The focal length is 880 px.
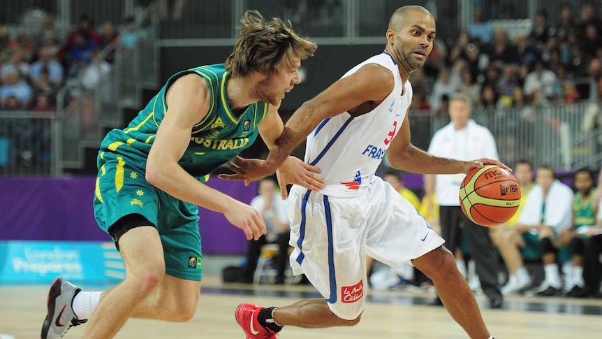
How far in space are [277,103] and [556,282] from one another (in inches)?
263

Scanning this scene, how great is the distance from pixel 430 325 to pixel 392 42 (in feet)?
9.86

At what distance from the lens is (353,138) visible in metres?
4.71

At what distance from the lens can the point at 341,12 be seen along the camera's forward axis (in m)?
16.5

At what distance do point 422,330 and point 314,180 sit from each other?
2.53 m

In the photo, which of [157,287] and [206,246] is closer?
[157,287]

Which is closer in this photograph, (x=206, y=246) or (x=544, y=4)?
(x=206, y=246)

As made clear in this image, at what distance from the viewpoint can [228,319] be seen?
7.32m

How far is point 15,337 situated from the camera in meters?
5.90

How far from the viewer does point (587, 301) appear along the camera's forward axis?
30.2ft

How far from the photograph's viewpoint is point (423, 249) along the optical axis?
4844 millimetres

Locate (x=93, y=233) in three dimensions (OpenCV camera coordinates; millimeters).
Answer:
(-3107, 961, 13148)

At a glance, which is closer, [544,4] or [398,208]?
[398,208]

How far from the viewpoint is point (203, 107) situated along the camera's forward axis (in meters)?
3.97

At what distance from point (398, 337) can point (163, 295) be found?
2175mm

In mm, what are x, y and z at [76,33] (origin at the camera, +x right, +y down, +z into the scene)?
(-4589, -2769, 17969)

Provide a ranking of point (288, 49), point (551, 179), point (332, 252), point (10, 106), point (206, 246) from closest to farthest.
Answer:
point (288, 49), point (332, 252), point (551, 179), point (206, 246), point (10, 106)

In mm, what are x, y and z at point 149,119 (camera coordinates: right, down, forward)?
(-759, -248, 4391)

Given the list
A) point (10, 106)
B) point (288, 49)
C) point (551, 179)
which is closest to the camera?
point (288, 49)

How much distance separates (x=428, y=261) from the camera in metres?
4.88

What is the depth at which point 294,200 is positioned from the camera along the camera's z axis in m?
4.92

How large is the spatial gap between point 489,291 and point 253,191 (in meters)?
5.10

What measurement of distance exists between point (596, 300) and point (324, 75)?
326 inches
